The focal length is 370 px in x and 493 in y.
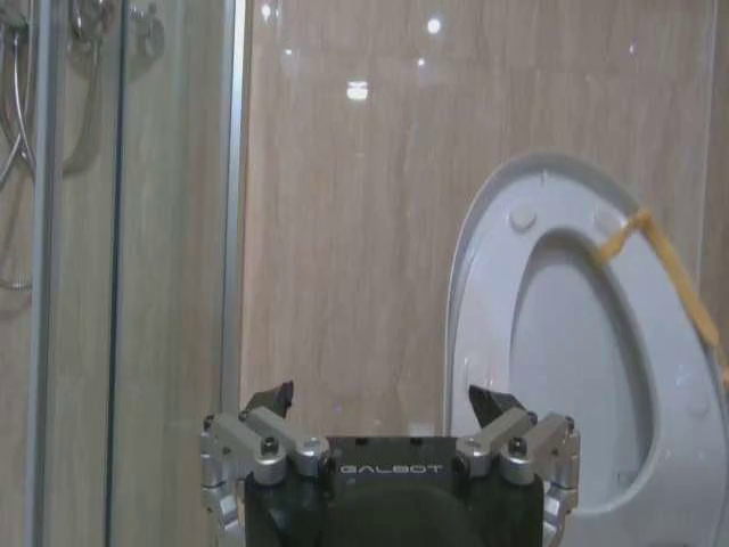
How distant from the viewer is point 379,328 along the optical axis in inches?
35.44

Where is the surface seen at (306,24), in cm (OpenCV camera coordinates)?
(-14.7, -46.7, 89.6)

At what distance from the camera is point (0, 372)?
34.02 inches

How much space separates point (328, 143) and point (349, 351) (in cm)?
39.3

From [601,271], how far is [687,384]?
5.81 inches

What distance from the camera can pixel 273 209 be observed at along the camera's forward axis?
91.6 centimetres

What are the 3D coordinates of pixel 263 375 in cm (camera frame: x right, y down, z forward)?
(-25.1, 17.4, 89.4)

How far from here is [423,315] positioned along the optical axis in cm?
90.3

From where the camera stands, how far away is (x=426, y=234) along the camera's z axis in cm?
91.5

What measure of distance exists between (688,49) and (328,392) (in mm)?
1080

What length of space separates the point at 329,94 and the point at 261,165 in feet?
0.722

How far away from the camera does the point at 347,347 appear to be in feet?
2.945

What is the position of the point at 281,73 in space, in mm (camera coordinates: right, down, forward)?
(-213, -387, 920)

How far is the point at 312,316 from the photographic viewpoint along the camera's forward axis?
0.902m

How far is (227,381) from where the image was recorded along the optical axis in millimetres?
860

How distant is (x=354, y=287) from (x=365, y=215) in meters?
0.136

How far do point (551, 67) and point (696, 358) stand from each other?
611 mm

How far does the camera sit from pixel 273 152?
3.027ft
